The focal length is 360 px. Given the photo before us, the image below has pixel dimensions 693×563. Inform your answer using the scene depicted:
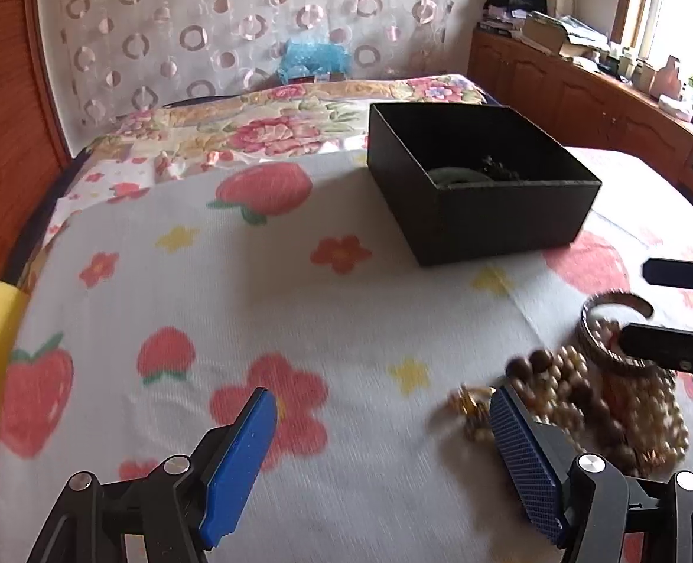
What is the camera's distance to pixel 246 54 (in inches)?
63.63

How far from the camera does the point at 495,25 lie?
1.607 m

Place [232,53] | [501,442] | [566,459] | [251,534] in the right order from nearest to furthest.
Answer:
[566,459] < [501,442] < [251,534] < [232,53]

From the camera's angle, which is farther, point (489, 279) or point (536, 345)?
point (489, 279)

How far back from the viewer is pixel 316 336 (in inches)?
7.07

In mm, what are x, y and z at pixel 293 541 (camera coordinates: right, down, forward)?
(-23, 99, 113)

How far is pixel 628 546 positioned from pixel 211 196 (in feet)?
1.132

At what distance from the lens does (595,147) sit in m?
1.201

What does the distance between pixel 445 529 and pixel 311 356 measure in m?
0.100

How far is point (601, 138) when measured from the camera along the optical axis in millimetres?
1154

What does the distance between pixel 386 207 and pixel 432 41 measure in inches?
80.92

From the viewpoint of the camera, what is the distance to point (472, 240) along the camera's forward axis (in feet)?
0.659

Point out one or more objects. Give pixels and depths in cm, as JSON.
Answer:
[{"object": "flowered tablecloth", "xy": [208, 322], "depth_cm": 18.6}, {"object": "wooden beads", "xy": [586, 399], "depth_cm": 13.9}]

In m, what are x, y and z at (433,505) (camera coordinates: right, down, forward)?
(0.033, 0.089, 0.122)

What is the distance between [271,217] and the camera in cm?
24.6

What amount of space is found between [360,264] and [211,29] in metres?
1.924

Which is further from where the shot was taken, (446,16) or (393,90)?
(446,16)

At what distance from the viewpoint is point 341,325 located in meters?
0.184
